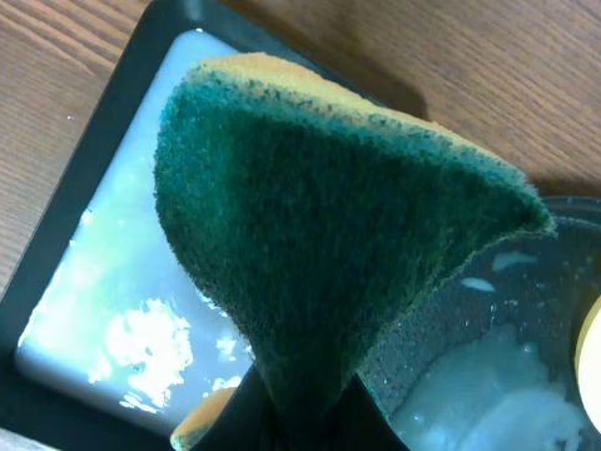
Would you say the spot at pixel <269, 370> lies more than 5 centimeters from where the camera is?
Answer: yes
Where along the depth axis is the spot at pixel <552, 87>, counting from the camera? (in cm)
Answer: The spot at pixel <552, 87> sits about 28.7 centimeters away.
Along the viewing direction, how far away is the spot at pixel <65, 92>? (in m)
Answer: It's 0.250 meters away.
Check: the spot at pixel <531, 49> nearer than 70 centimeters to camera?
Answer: yes
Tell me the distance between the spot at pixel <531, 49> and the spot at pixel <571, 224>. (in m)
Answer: About 0.129 meters, straight-line.
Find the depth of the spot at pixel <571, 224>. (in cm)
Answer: That's 29.7 centimeters.
